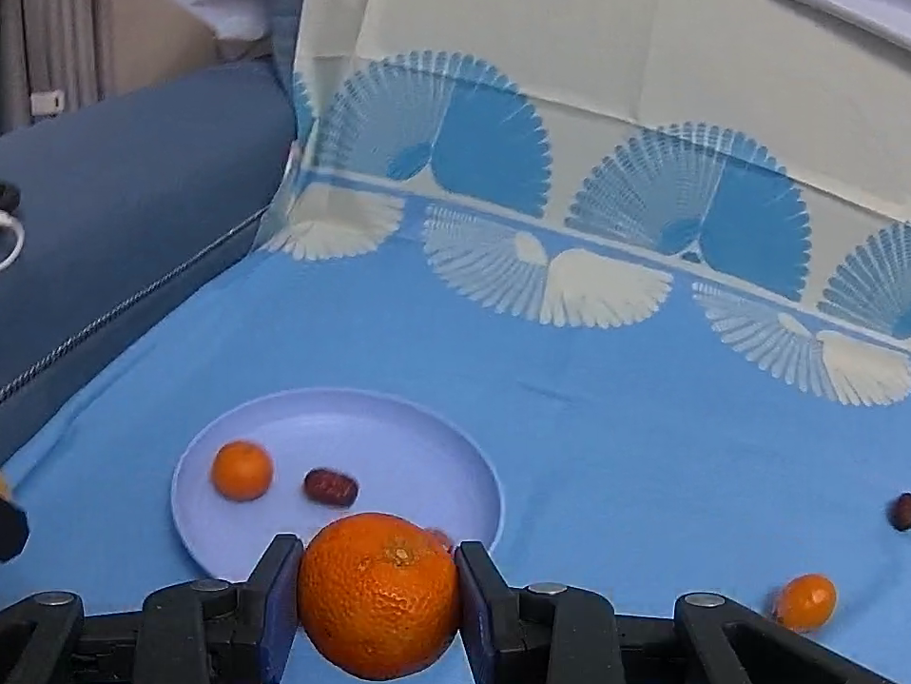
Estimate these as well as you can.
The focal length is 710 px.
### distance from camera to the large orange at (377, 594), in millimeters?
121 millimeters.

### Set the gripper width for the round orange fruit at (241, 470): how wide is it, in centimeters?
3.9 centimeters.

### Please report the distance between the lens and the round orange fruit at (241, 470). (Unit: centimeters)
43.4 centimeters.

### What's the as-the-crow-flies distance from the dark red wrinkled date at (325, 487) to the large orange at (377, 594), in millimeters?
324 millimeters.

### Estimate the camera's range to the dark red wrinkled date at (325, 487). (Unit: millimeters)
442 millimeters.

